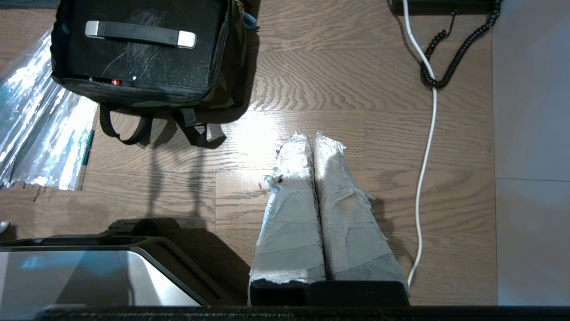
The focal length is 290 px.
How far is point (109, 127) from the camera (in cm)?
53.2
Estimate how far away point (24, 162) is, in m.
0.636
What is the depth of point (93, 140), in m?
0.657
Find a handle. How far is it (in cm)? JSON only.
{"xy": [99, 29], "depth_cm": 49.7}
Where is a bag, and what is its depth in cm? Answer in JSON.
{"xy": [149, 54], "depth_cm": 50.2}
